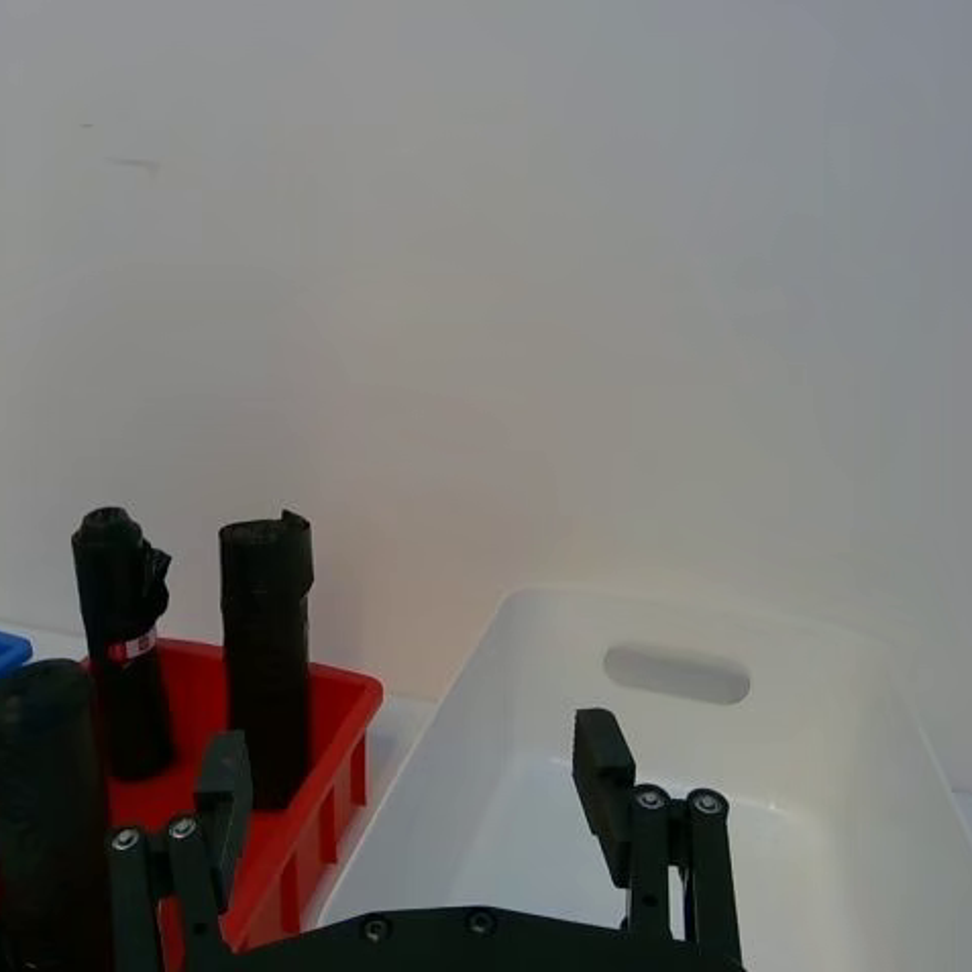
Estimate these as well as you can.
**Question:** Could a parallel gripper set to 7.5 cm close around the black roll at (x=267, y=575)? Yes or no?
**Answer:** yes

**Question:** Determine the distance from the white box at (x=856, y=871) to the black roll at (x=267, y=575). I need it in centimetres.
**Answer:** around 31.5 cm

